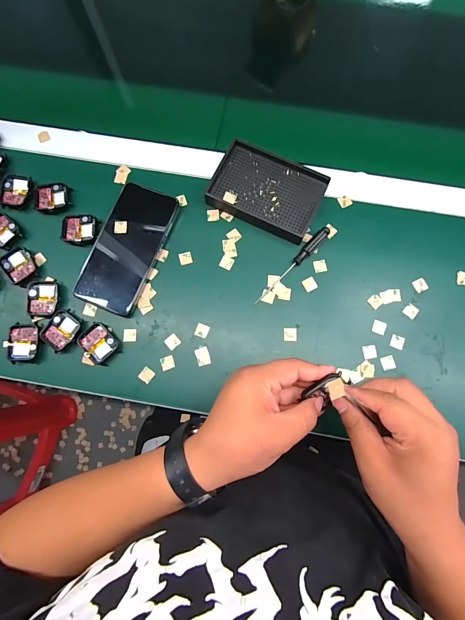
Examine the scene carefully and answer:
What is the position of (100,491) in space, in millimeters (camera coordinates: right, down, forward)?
(-119, 165, 281)

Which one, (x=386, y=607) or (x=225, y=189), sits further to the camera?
(x=225, y=189)

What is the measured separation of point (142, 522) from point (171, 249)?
0.292 m

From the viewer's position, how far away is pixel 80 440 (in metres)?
1.044

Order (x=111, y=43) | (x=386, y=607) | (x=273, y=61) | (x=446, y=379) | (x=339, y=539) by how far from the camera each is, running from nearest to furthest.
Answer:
1. (x=386, y=607)
2. (x=339, y=539)
3. (x=446, y=379)
4. (x=111, y=43)
5. (x=273, y=61)

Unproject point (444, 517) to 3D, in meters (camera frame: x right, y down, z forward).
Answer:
(0.160, 0.156, 0.225)

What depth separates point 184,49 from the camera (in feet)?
2.686

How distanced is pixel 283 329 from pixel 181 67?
861mm

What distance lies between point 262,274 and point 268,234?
0.054 meters

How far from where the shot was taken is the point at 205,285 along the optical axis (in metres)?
0.387

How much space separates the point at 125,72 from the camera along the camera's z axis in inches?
33.00

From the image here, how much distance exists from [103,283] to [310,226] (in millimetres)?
272

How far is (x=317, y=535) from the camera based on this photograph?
0.268m

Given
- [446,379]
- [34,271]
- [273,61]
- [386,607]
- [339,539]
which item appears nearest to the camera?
[386,607]

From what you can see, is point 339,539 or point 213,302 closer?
point 339,539

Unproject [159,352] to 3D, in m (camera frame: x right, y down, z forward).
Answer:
(-0.088, 0.052, 0.373)

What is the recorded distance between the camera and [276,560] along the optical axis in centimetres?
23.0

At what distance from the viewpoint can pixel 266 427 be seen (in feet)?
0.796

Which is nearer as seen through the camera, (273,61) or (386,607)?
(386,607)

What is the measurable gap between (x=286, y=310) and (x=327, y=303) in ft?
0.170

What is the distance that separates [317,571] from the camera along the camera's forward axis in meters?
0.236

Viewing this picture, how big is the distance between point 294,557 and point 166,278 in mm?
312

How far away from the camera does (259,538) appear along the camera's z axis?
0.825 feet
